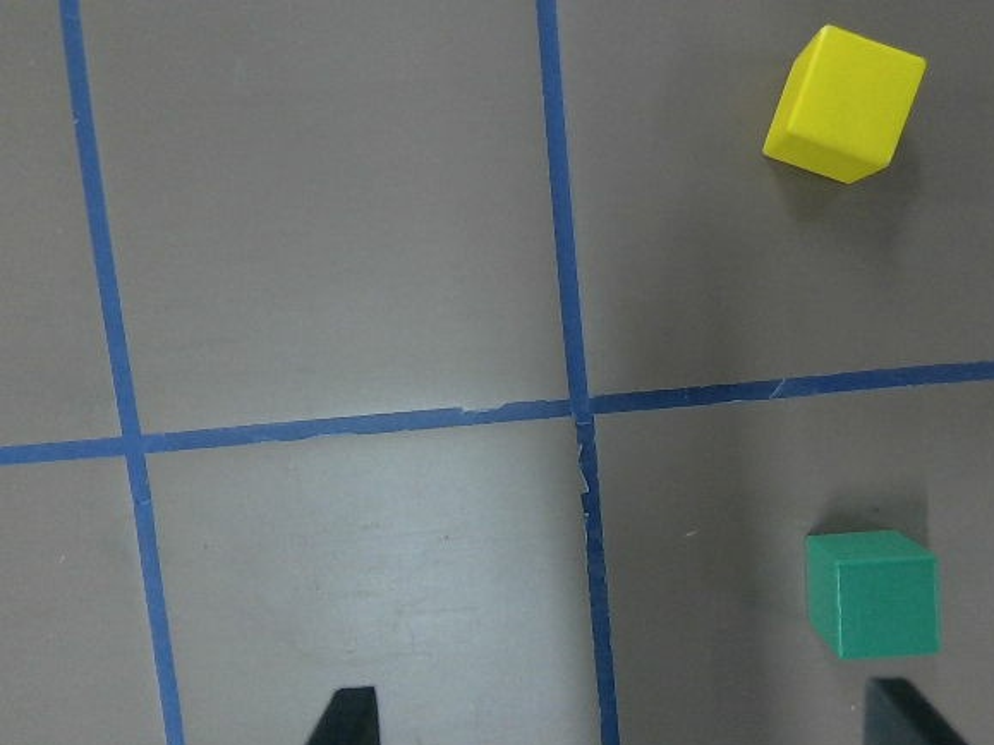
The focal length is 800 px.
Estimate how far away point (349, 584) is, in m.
0.429
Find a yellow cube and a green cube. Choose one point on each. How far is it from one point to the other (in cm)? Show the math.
Yellow cube: at (845, 102), depth: about 35.2 cm
Green cube: at (878, 593), depth: about 37.5 cm
Gap across the image: about 22.4 cm
Depth gap = 37.5 - 35.2 = 2.3 cm
Straight-line distance = sqrt(gap across the image^2 + depth gap^2) = sqrt(22.4^2 + 2.3^2) = 22.5 cm
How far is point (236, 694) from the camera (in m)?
0.437
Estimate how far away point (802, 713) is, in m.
0.435
